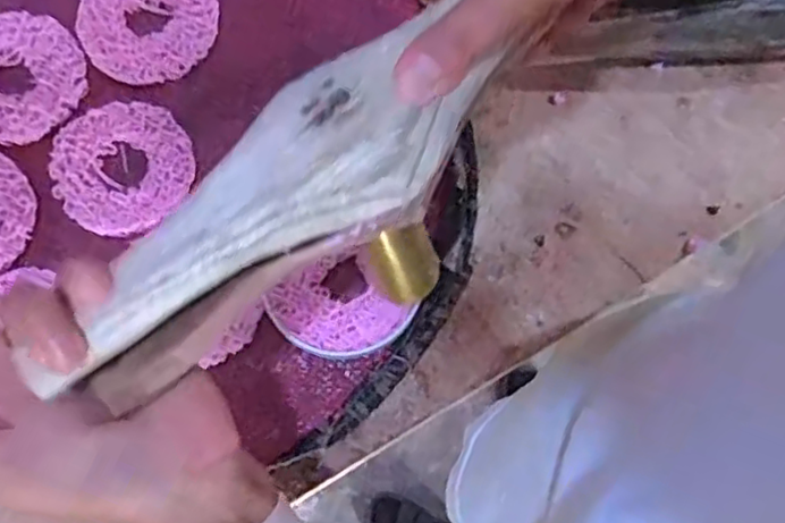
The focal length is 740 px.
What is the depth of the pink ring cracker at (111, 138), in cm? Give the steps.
Endpoints: (48, 169), (195, 169)
Actual span: about 8.3 cm
Apparent span = 195 - 48 = 147 px
Depth = focal length * actual span / apparent span = 740 * 8.3 / 147 = 41.8 cm
